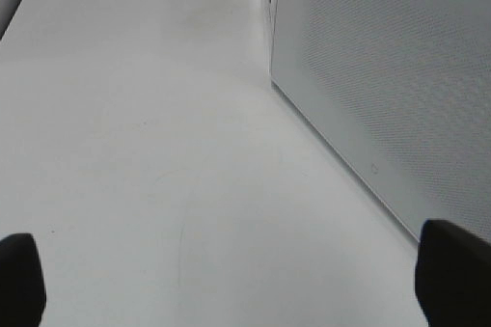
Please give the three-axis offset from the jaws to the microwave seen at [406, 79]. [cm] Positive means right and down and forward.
+13.3, -0.5, +24.9
